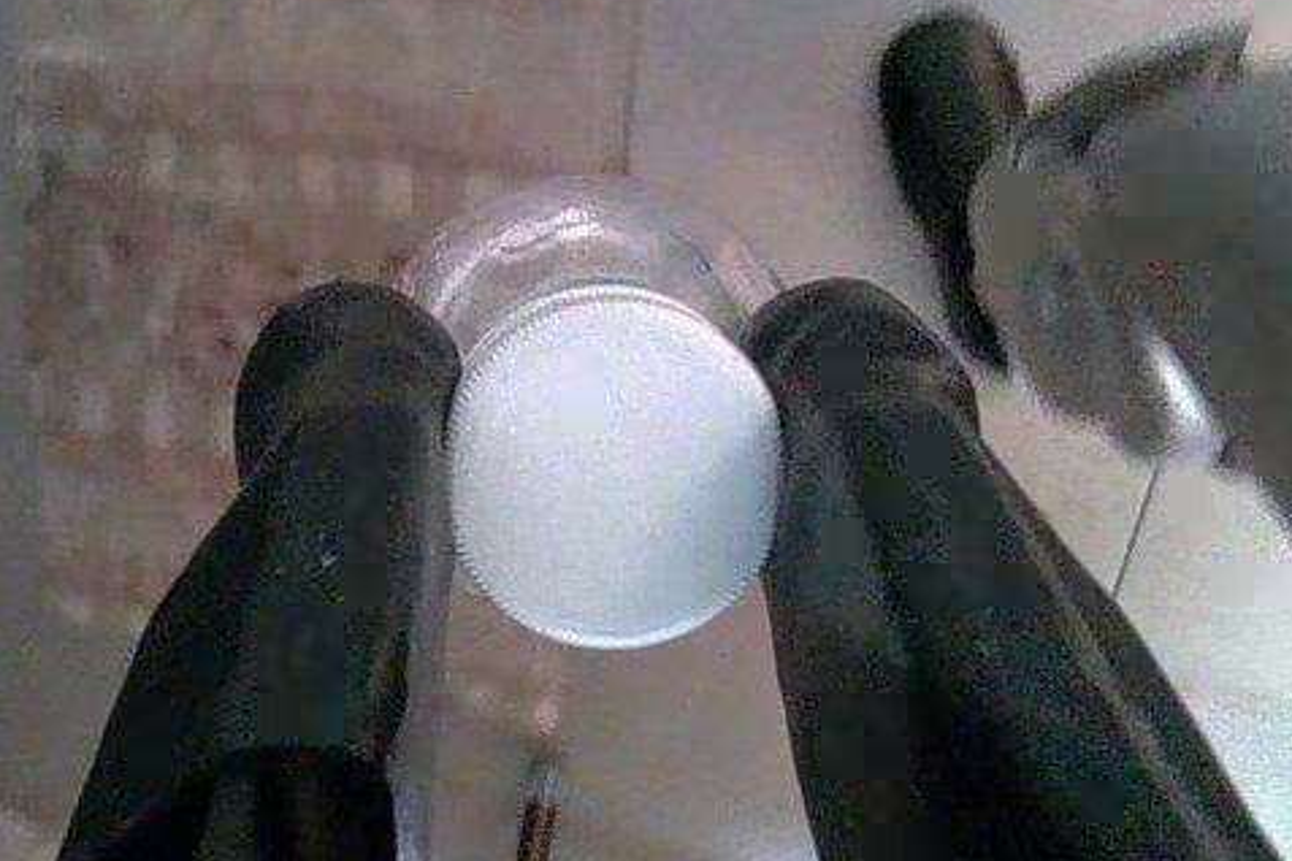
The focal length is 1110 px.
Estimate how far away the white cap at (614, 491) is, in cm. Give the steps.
Physical size ≈ 3.0 cm
Endpoints: (614, 288), (614, 648)
Apparent size = 648 − 288 = 360 px
Depth = focal length × physical size / apparent size = 1110 × 3.0 / 360 = 9.2 cm
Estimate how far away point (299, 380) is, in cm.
8.3
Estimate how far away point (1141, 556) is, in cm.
63.3
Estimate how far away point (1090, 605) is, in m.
0.06
